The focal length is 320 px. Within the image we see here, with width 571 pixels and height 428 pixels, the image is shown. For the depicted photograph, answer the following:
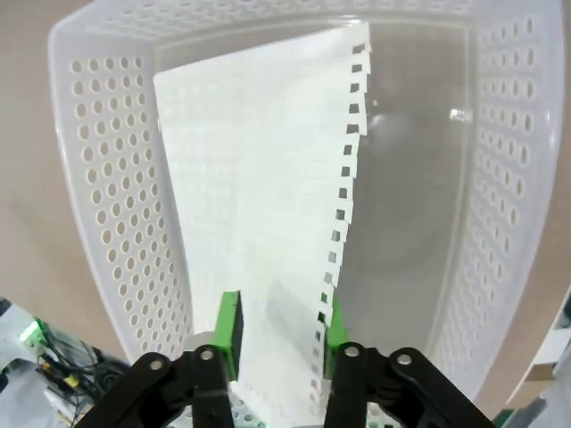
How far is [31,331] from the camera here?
629 millimetres

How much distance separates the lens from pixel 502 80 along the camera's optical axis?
0.107 meters

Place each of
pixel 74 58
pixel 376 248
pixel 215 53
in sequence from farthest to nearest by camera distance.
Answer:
1. pixel 376 248
2. pixel 215 53
3. pixel 74 58

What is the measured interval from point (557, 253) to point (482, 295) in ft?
0.280

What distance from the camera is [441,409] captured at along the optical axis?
70 millimetres

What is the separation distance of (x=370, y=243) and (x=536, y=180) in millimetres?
109

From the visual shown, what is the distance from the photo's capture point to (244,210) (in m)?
0.194

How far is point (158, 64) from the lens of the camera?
17.6 cm

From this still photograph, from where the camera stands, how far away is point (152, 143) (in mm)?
194

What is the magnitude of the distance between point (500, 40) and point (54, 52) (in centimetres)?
20.4

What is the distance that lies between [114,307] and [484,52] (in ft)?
0.806

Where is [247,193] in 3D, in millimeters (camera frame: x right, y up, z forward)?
(-23, 16, 190)

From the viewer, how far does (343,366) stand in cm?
9.1

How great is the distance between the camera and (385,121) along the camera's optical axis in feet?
0.514

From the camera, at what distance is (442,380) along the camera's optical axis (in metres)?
0.081

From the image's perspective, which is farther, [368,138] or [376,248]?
[376,248]

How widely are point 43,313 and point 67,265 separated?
6.60 inches

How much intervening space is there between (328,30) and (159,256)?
7.00 inches

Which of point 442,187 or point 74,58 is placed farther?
point 442,187

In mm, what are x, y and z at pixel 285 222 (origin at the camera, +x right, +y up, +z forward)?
(-1, -1, 176)

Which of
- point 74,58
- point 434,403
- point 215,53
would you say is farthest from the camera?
point 215,53

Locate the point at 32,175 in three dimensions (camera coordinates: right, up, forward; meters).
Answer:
(-0.261, 0.047, 0.258)

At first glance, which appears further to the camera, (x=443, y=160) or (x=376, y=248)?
(x=376, y=248)
